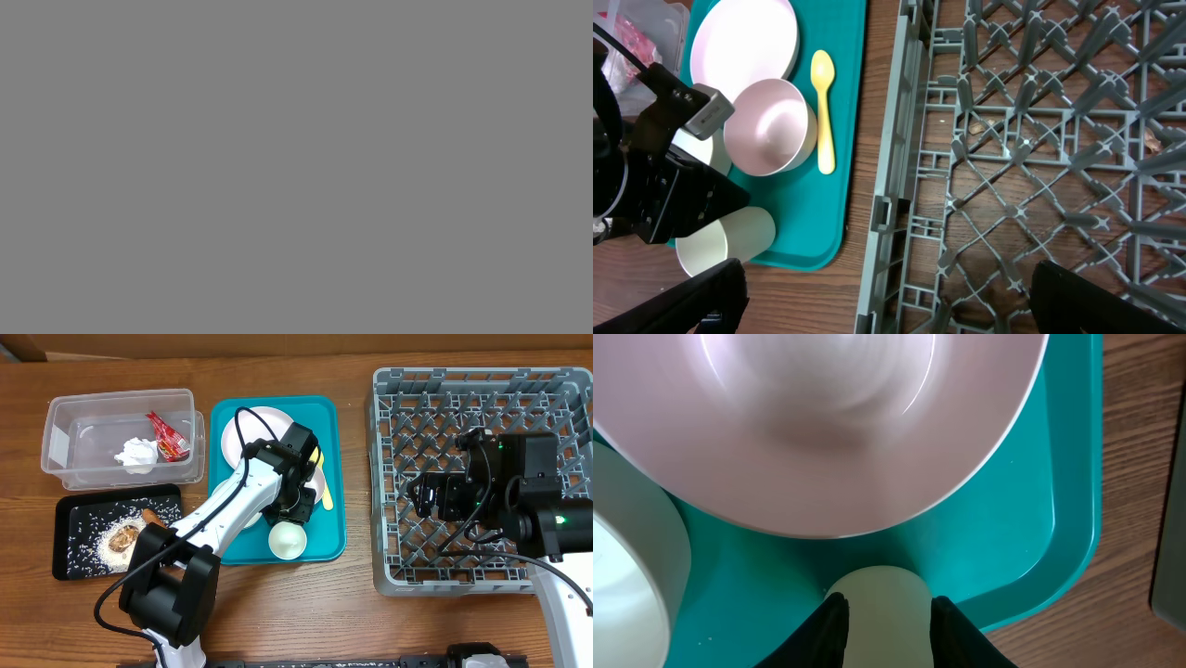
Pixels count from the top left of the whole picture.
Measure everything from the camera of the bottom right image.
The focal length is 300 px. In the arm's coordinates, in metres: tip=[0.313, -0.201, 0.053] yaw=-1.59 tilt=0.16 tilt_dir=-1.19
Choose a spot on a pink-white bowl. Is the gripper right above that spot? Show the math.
Pink-white bowl: at (825, 418)
Where the gripper would land: (871, 525)
Error right in the picture: about -0.018 m
Error up in the picture: about 0.053 m
Picture right, in the arm's axes = (cos(yaw), sin(yaw)) = (cos(-1.59), sin(-1.59)) = (-0.019, -1.000)
Picture up, in the arm's axes = (-sin(yaw), cos(yaw)) = (1.000, -0.019)
Move = error right * picture right + error up * picture up = -0.018 * (-0.019, -1.000) + 0.053 * (1.000, -0.019) = (0.053, 0.017) m
New position = tip + move = (0.313, -0.201) + (0.053, 0.017) = (0.366, -0.184) m
Distance to move = sqrt(0.053^2 + 0.017^2) = 0.056 m
Lined up (within 0.02 m)? 0.056 >= 0.02, so no
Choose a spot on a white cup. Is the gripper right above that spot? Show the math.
White cup: at (874, 607)
Where the gripper would land: (871, 525)
Error right in the picture: about -0.002 m
Error up in the picture: about -0.018 m
Picture right, in the arm's axes = (cos(yaw), sin(yaw)) = (cos(-1.59), sin(-1.59)) = (-0.019, -1.000)
Picture up, in the arm's axes = (-sin(yaw), cos(yaw)) = (1.000, -0.019)
Move = error right * picture right + error up * picture up = -0.002 * (-0.019, -1.000) + (-0.018) * (1.000, -0.019) = (-0.018, 0.002) m
New position = tip + move = (0.313, -0.201) + (-0.018, 0.002) = (0.295, -0.199) m
Distance to move = sqrt((-0.018)^2 + 0.002^2) = 0.018 m
Lined up (within 0.02 m)? 0.018 < 0.02, so yes
